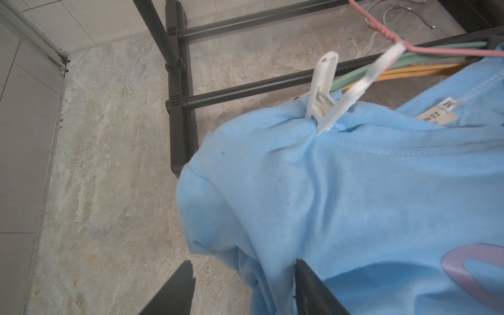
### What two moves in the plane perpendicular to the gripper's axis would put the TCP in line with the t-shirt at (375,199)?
right: 3.0in / up: 1.0in

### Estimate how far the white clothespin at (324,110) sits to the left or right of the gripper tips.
right: 2.1in

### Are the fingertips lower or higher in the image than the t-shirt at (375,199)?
lower

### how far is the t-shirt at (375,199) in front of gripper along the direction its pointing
0.8in

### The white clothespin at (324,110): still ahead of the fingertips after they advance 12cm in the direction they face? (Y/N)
N

